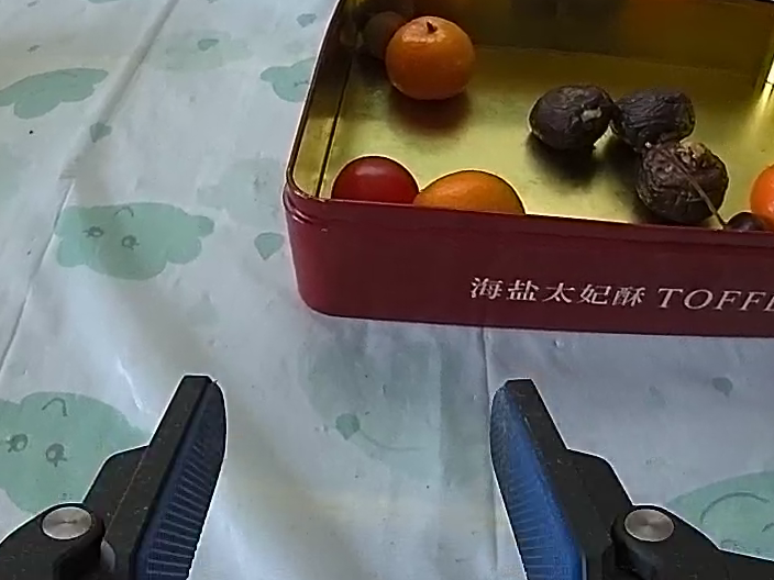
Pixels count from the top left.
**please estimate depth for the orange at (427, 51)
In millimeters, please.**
~293 millimeters

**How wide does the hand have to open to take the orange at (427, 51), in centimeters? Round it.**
~4 centimeters

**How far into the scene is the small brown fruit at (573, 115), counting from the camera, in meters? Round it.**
~0.27 meters

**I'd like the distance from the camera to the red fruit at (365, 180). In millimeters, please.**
~236 millimeters

